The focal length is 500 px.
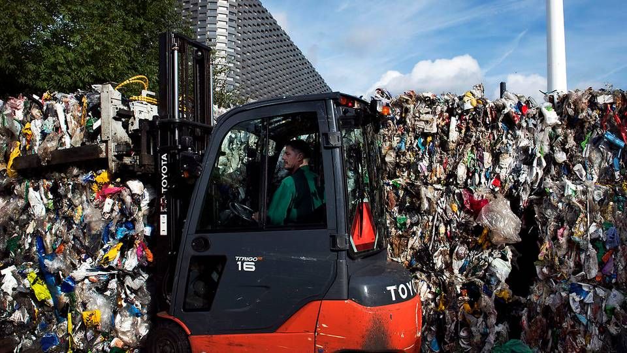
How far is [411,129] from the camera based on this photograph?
17.3ft

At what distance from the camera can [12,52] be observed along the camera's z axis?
786 centimetres

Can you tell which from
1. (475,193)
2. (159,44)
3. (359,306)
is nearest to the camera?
(359,306)

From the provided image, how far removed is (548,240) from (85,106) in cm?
470

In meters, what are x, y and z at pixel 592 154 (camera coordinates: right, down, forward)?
(2.69, -0.21, 4.78)

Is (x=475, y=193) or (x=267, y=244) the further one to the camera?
(x=475, y=193)

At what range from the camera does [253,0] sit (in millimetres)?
12125

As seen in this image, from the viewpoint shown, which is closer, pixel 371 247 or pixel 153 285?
pixel 371 247

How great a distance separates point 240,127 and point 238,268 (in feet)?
3.06

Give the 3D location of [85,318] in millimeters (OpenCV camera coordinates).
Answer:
(-2047, 1274, 4449)

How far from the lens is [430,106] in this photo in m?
5.25

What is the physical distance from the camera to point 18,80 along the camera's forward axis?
8.20 m

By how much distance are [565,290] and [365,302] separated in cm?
237

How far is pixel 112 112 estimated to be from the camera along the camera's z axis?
4691 millimetres

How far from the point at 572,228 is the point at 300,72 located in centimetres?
951

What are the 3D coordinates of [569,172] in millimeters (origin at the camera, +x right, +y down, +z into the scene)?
(2521, -35, 4879)

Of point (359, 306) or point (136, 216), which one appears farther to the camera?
point (136, 216)

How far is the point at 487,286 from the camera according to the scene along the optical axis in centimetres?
472

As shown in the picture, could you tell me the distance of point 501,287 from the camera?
4680mm

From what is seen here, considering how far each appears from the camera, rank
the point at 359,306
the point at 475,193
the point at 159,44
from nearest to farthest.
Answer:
the point at 359,306 → the point at 159,44 → the point at 475,193

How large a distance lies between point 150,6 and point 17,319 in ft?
21.0

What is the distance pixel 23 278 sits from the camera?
16.1 feet

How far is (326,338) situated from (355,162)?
112 cm
